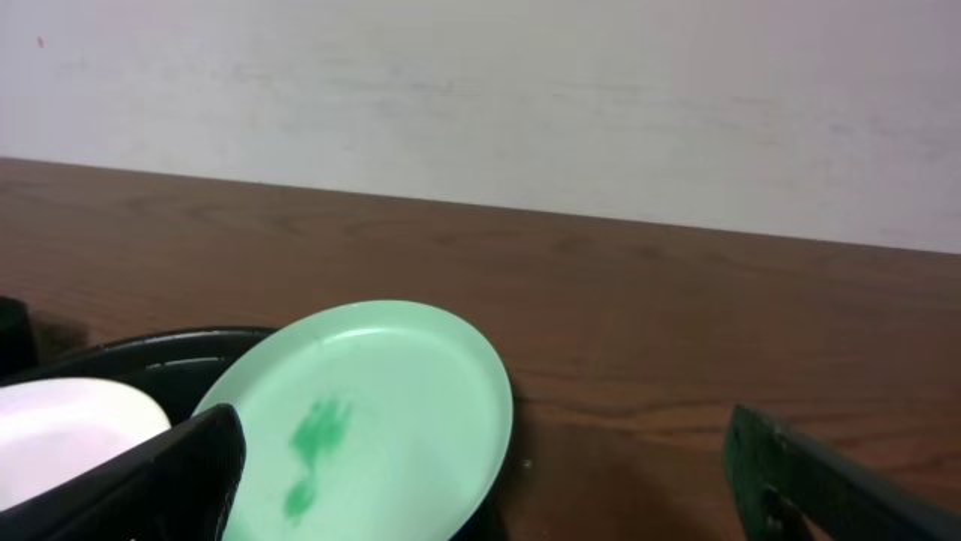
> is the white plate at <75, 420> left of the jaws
Yes
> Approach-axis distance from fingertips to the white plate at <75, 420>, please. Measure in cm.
15.5
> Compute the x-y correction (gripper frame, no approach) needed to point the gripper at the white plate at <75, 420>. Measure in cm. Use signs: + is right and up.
(-24.5, -13.5)
